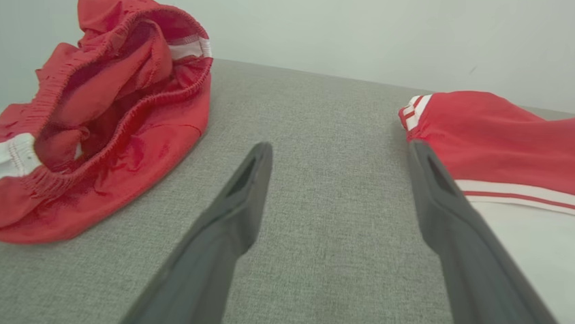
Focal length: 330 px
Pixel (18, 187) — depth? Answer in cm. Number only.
22.1
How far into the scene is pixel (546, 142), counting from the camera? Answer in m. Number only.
0.268
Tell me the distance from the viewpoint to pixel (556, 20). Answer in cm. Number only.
53.4
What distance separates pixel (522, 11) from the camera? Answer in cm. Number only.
54.0
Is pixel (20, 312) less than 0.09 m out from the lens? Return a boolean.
false
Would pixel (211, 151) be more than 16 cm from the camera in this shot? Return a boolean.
true
